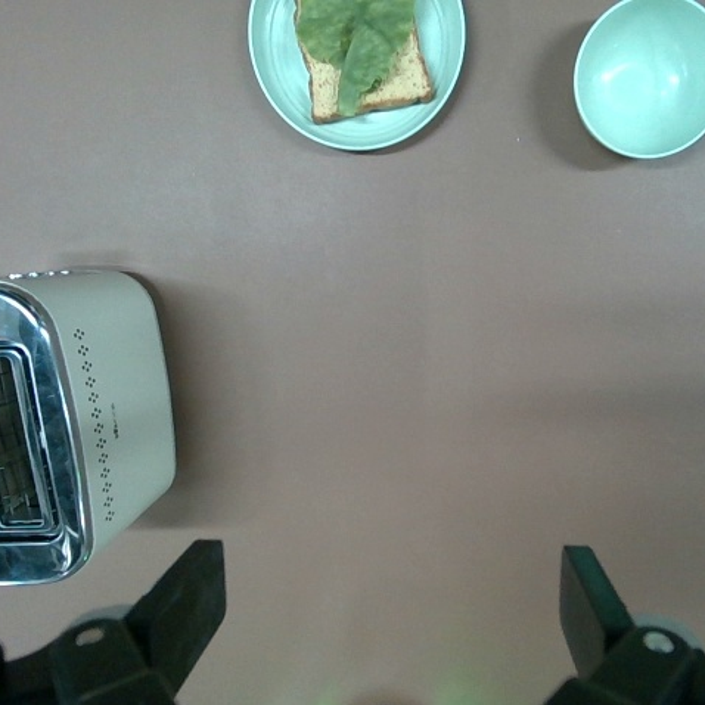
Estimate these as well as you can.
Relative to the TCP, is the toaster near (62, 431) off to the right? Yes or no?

no

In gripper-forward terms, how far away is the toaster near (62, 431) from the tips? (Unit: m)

0.274

